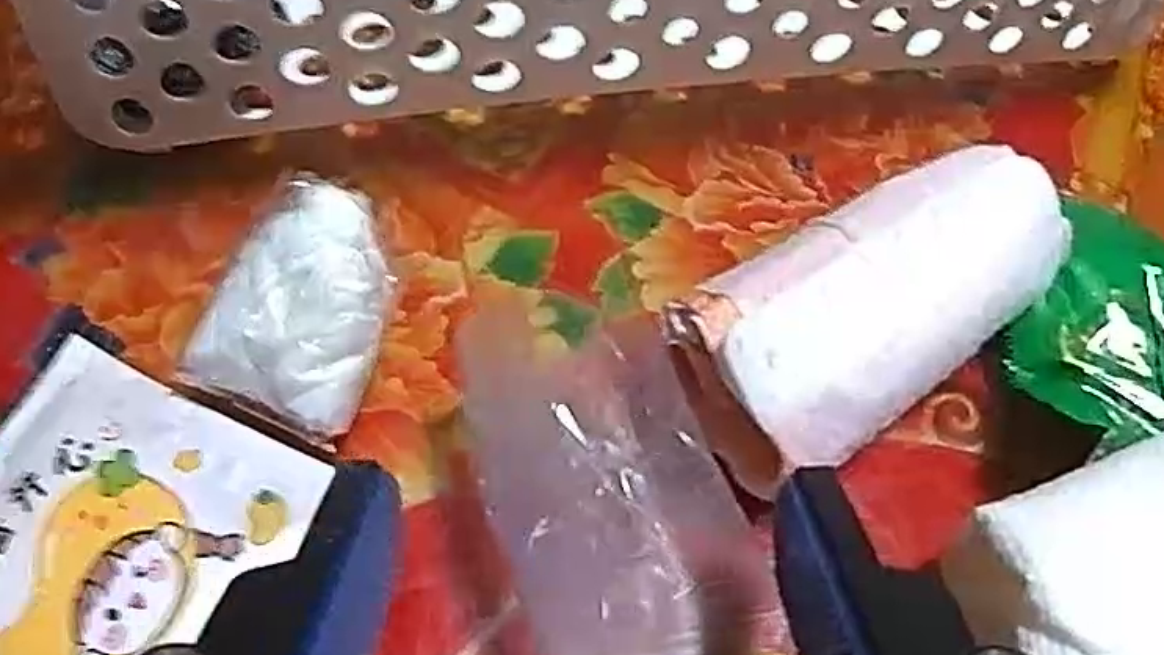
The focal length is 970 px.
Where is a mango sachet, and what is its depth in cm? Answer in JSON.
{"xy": [94, 552], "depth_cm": 14.0}
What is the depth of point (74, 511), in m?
0.145
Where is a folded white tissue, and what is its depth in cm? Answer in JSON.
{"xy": [1160, 564], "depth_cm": 11.0}
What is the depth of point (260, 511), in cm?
14.9
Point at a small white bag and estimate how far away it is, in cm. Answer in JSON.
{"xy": [298, 306], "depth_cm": 15.4}
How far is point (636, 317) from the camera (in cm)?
19.0
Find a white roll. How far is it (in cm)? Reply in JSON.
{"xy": [876, 331], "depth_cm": 15.1}
